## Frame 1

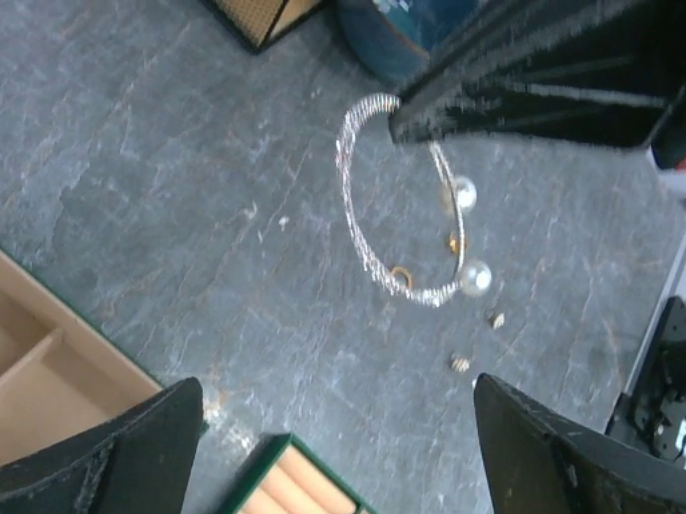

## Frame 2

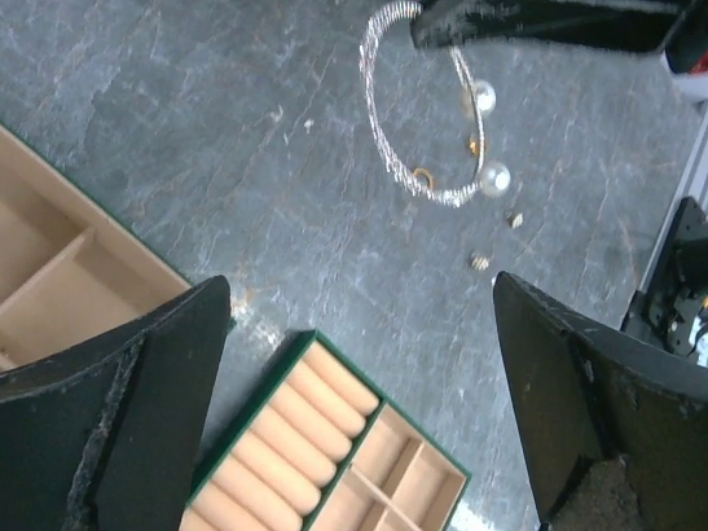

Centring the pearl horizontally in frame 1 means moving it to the left.
